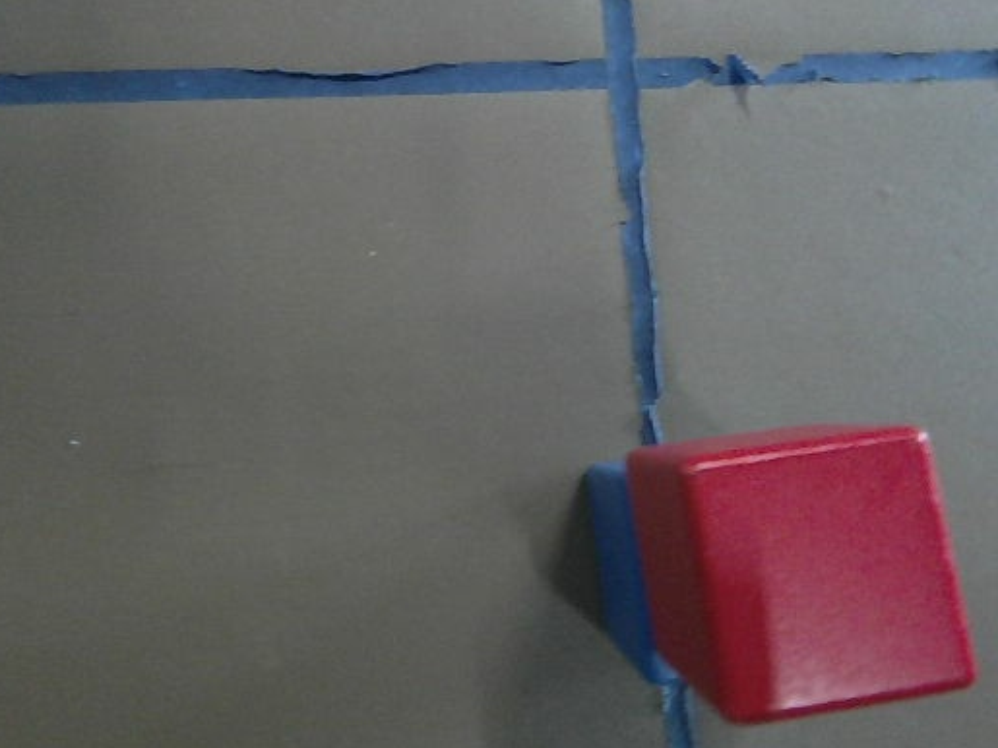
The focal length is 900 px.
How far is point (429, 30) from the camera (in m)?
0.281
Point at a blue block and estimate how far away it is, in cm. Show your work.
Location: (628, 624)
Edges: (593, 465), (650, 680)
Apparent size = √((650 − 593)² + (680 − 465)²) = 222 px
Physical size ≈ 6.2 cm
Distance from the camera = focal length × physical size / apparent size = 900 × 6.2 / 222 = 25.1 cm
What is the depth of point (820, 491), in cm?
16.9
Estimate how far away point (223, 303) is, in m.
0.266
